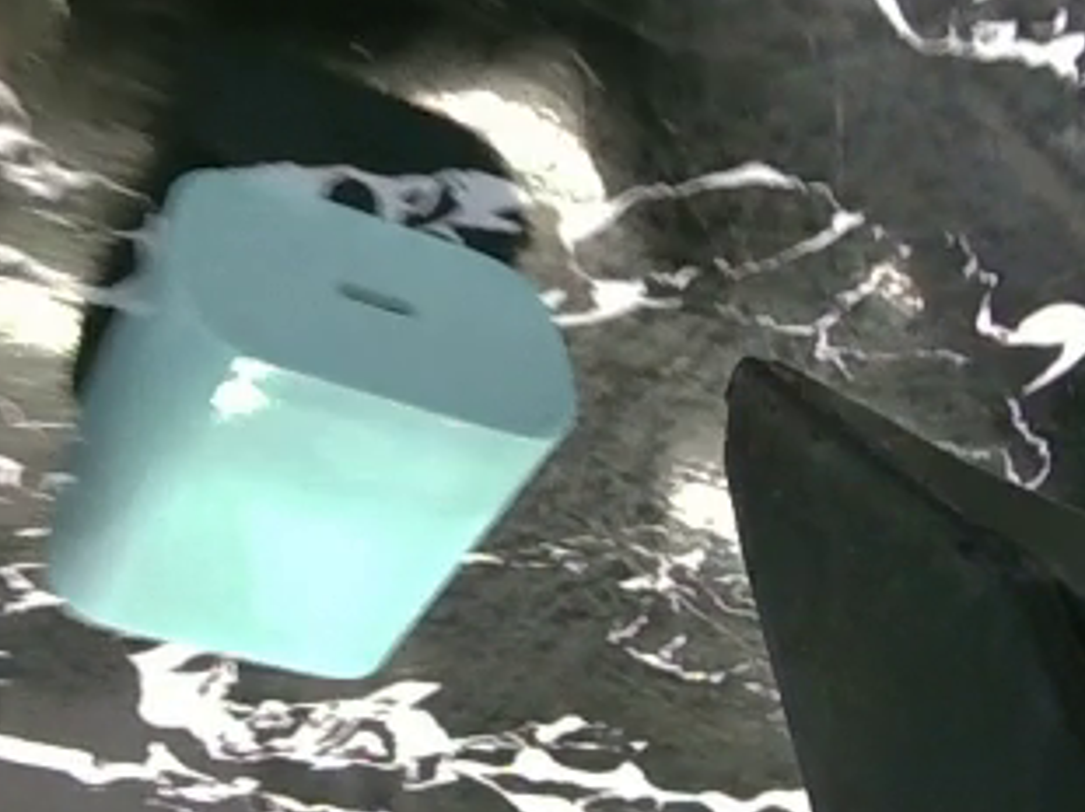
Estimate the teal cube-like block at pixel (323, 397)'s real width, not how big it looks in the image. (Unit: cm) 4.5cm
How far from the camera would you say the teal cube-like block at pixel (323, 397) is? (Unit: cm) 12.4cm
